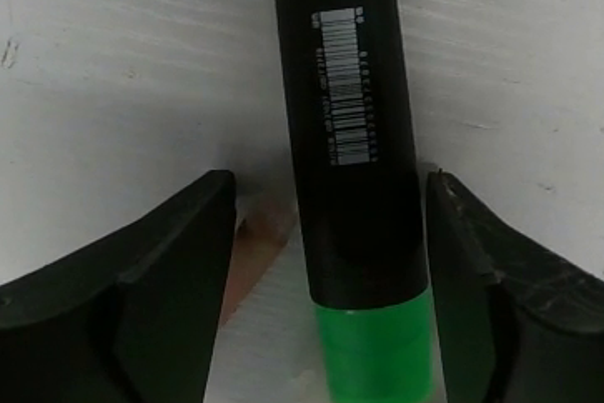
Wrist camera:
(1) In this image, is the green cap at (376, 357) less than 20mm from the tips of the fingers? Return a boolean.
Solution: False
